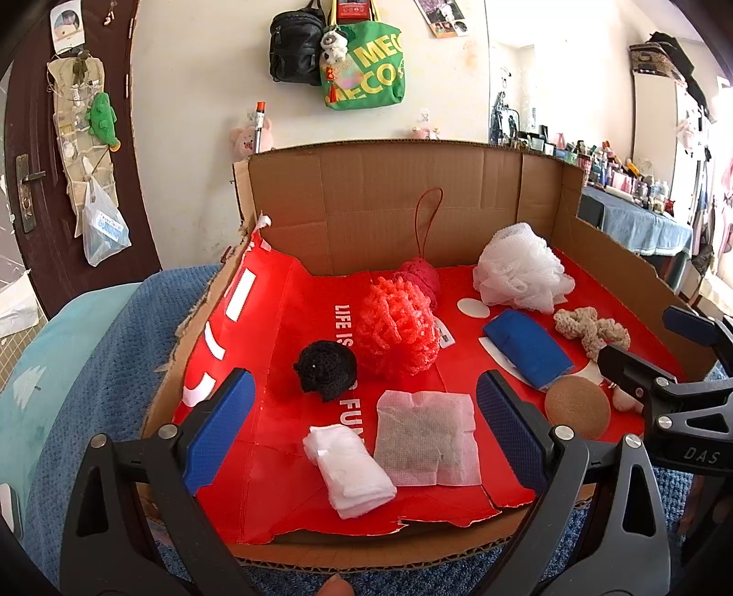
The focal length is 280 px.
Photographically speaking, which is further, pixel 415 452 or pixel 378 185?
pixel 378 185

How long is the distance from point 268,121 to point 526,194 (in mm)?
1081

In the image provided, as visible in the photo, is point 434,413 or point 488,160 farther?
point 488,160

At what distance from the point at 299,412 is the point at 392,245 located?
0.193 m

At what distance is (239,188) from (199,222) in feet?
4.025

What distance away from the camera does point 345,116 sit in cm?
102.7

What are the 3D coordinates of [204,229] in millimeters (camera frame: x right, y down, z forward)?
(-786, -312, 1213)

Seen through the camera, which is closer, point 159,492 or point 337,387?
point 159,492

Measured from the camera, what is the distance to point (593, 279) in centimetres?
23.4

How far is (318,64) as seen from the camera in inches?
30.92

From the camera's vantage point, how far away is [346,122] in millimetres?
1042

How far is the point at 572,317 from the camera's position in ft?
0.668

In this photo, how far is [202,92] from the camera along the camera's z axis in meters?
0.861

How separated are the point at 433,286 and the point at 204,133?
1.276 m

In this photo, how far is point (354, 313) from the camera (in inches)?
9.67

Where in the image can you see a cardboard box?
[412,202]

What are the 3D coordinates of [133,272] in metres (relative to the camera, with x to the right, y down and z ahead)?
(-1.083, -0.097, 1.000)

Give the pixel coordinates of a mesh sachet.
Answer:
(429,438)

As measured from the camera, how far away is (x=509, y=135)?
3.668ft

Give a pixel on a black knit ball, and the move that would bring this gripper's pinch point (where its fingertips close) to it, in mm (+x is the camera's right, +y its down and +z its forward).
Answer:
(326, 369), offset (-20, 8, 21)

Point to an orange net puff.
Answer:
[396,330]
